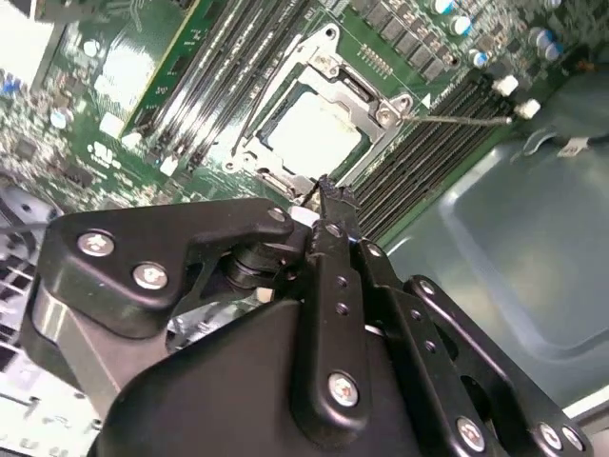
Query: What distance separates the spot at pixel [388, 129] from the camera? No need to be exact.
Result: Along the camera's viewing axis, the spot at pixel [388, 129] is 22 cm out.
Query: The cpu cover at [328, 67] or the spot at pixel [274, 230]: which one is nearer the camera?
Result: Between the cpu cover at [328, 67] and the spot at pixel [274, 230], the lens is nearest to the spot at pixel [274, 230].
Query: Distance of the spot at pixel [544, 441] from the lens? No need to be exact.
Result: The spot at pixel [544, 441] is at a depth of 8 cm.
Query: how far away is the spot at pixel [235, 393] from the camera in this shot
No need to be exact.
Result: Along the camera's viewing axis, the spot at pixel [235, 393] is 6 cm out.
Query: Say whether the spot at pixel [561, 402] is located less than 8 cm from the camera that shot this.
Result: no
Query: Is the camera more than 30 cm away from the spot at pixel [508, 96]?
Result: no
